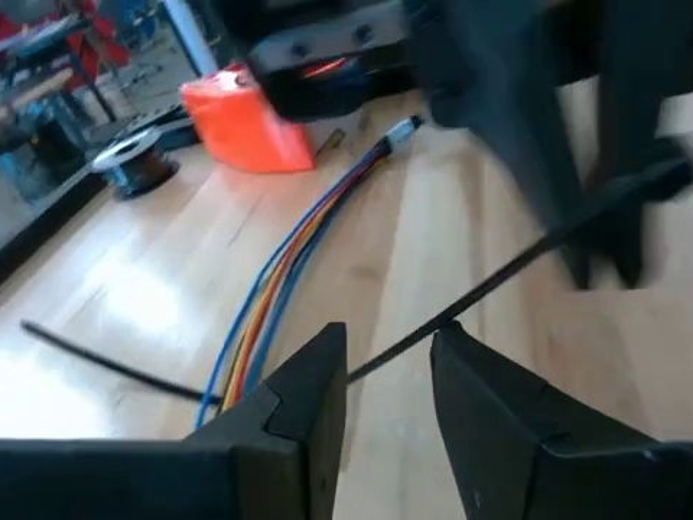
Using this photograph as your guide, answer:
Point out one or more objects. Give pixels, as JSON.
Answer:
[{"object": "thin black zip tie", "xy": [511, 267]}, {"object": "cables", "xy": [289, 267]}]

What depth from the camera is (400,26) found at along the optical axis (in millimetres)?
131

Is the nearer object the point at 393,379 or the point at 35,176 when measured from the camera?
the point at 393,379

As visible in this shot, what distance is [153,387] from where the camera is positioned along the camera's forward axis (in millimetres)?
209

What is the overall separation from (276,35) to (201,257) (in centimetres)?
17.3

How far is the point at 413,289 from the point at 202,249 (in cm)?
15.3

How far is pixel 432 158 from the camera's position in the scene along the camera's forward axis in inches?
11.70

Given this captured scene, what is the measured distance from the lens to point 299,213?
11.57 inches

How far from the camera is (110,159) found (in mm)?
410

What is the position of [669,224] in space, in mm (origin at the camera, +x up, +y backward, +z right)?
(14, -190, 131)

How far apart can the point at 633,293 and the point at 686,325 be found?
2.0 cm

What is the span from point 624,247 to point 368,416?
104 millimetres

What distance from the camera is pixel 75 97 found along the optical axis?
3.620m

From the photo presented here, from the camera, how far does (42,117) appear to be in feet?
10.415

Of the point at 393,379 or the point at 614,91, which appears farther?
the point at 393,379

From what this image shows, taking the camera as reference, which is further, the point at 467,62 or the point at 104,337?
the point at 104,337

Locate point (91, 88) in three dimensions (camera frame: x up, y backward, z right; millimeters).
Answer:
(1367, -3707, -2038)

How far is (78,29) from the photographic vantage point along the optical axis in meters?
3.542
